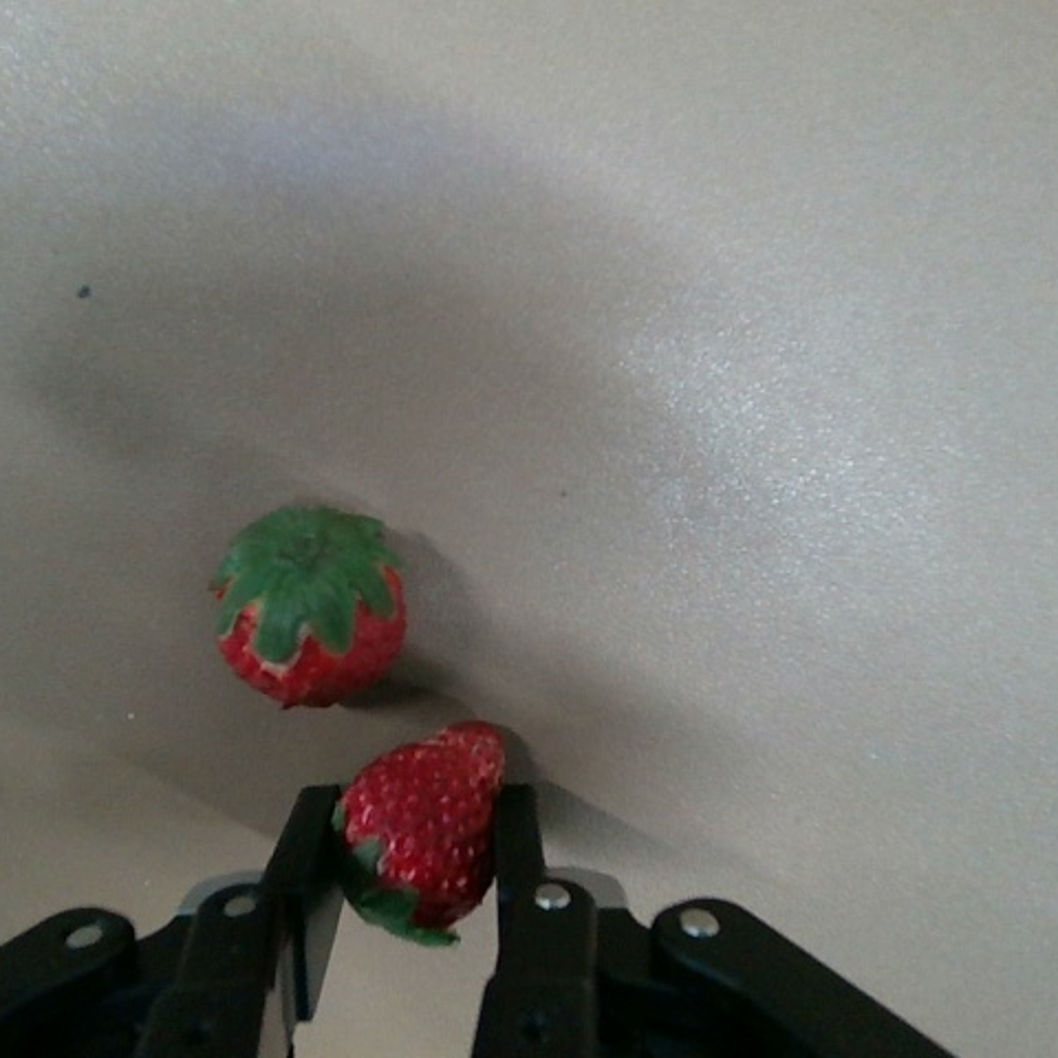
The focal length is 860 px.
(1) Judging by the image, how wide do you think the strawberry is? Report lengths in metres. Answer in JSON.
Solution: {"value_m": 0.026}
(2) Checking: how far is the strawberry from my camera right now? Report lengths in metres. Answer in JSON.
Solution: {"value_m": 0.135}
